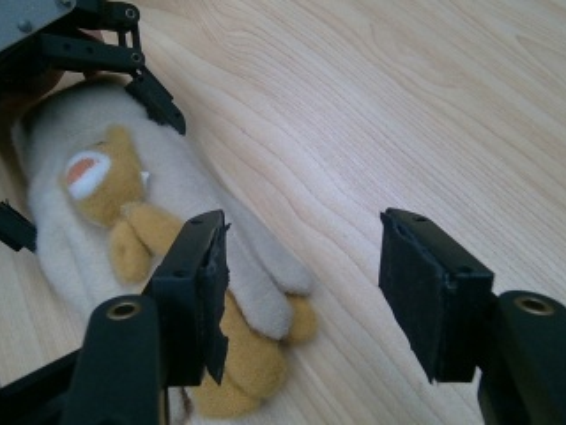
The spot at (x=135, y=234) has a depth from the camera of 7 inches.
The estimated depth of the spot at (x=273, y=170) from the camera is 9 inches.
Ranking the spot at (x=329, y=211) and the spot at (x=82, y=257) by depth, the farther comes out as the spot at (x=329, y=211).
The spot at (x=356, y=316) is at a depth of 7 inches.
